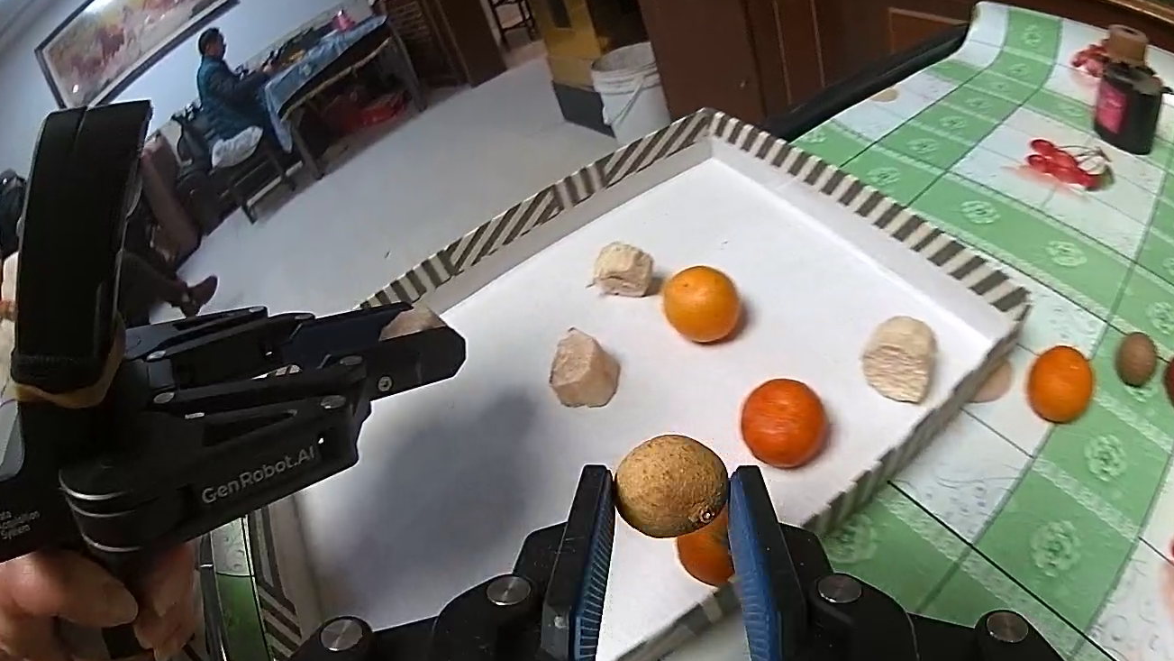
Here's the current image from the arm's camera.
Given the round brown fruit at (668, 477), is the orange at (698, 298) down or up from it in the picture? Up
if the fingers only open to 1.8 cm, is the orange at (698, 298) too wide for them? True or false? True
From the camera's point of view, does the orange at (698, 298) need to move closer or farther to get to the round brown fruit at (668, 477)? Closer
